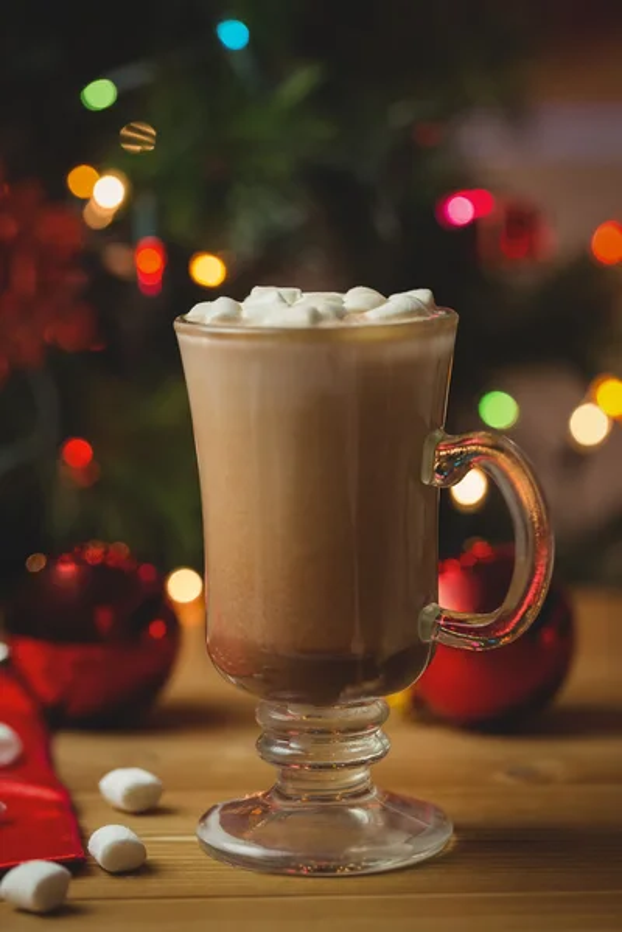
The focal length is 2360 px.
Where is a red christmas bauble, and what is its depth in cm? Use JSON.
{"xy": [499, 668], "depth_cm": 74.1}
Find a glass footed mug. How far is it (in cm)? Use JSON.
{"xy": [335, 570], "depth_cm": 62.7}
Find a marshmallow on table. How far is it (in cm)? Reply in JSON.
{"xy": [131, 789], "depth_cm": 67.3}
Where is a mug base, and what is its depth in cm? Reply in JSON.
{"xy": [325, 833], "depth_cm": 64.3}
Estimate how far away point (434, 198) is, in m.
0.963
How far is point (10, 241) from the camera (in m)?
0.855
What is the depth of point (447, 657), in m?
0.744
